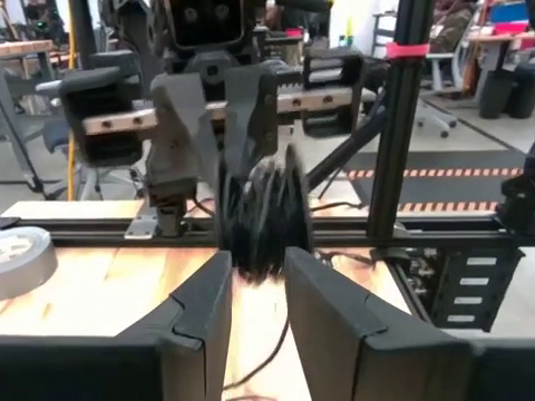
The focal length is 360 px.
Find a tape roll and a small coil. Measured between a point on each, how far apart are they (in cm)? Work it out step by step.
Tape roll: at (6, 263), depth ≈ 56.9 cm
Small coil: at (263, 218), depth ≈ 14.6 cm
Offset across the image ≈ 37.7 cm
Depth offset = 56.9 - 14.6 = 42.3 cm
Total distance = √(offset across the image² + depth offset²) = √(37.7² + 42.3²) = 56.7 cm
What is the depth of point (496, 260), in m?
0.634
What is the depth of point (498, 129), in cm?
336.3
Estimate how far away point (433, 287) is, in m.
0.670
